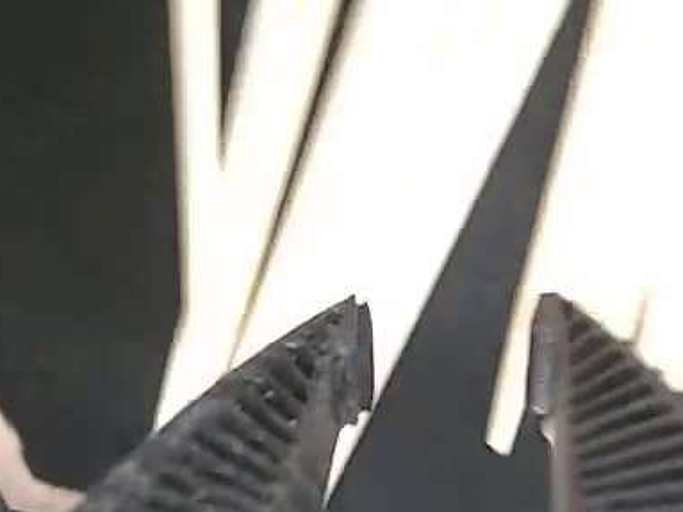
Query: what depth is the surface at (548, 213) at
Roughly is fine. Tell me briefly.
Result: 0.16 meters.
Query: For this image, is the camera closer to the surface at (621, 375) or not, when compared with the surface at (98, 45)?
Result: yes
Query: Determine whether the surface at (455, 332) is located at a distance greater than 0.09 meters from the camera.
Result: yes
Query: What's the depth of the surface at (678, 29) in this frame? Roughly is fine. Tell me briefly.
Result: Close to 0.15 meters.
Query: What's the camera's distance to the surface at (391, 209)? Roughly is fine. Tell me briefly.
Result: It's about 0.16 meters away.
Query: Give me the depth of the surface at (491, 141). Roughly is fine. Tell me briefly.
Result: Roughly 0.16 meters.
